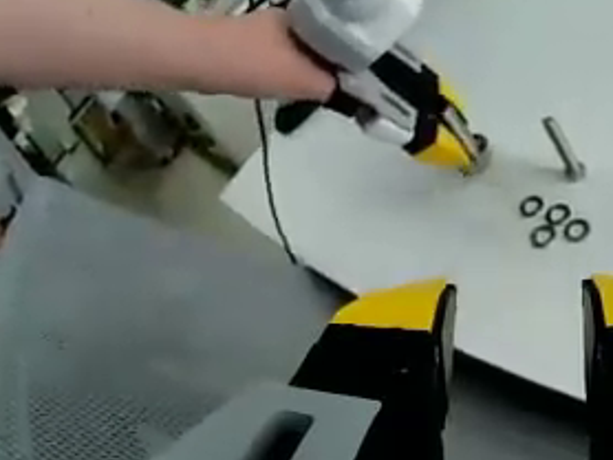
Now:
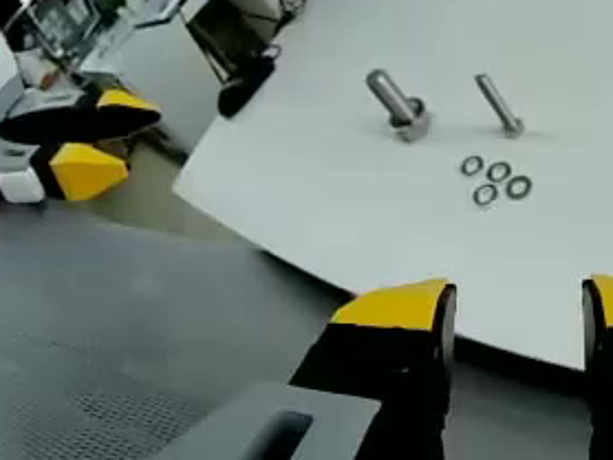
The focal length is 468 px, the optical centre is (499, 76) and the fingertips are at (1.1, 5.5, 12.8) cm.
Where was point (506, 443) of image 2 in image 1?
out of view
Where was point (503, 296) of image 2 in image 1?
[551, 334]
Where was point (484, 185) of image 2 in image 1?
[542, 227]
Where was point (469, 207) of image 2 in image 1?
[526, 247]
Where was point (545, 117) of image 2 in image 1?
[607, 162]
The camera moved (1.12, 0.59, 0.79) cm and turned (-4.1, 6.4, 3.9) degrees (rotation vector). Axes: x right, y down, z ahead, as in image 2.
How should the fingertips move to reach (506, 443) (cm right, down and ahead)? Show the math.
Match in image 1: out of view, so can't triangulate
Depth ~ 19.5 cm
Right of the camera ~ 0.3 cm
Down from the camera ~ 19.9 cm
From the fingertips = (right, down, depth) - fingertips = (0.3, 19.9, 19.5) - (1.1, 5.5, 12.8) = (-0.8, 14.4, 6.7) cm
Between the fingers? no
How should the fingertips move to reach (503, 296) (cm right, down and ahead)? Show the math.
Match in image 1: (551, 334)
Lens distortion: too large to triangulate
Depth ~ 26.2 cm
Right of the camera ~ 0.3 cm
Down from the camera ~ 13.4 cm
From the fingertips = (right, down, depth) - fingertips = (0.3, 13.4, 26.2) - (1.1, 5.5, 12.8) = (-0.8, 7.9, 13.4) cm
Between the fingers? no
